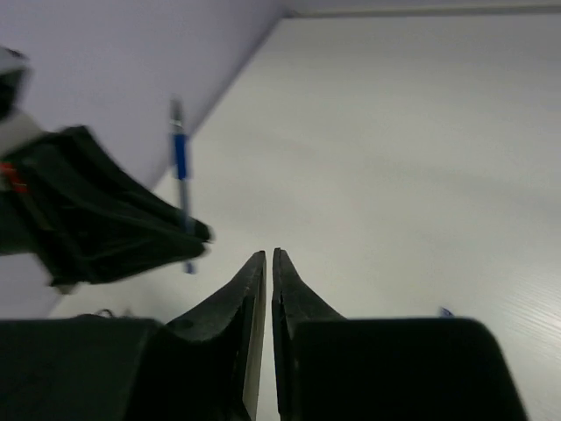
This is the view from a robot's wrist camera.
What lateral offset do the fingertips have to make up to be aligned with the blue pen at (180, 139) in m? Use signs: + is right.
-0.057
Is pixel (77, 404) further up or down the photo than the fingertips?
down
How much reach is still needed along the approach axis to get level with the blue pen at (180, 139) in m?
0.090
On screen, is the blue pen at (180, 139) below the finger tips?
no
